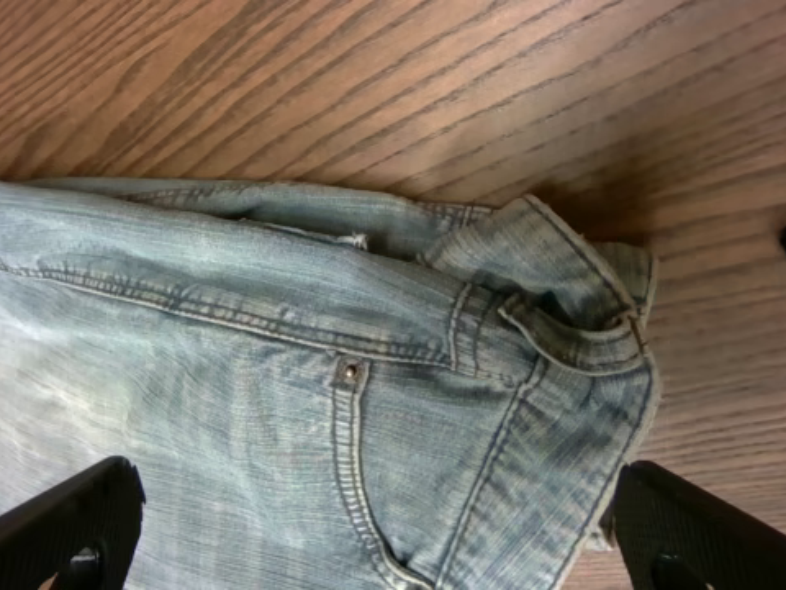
- the denim left-right offset: 1 centimeter left
